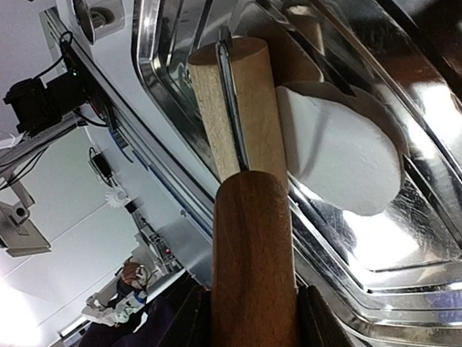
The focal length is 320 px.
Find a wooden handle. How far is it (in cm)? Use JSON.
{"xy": [255, 321], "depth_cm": 6.8}
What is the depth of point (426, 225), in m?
0.139
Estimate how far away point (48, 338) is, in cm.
203.0
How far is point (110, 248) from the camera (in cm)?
193.7
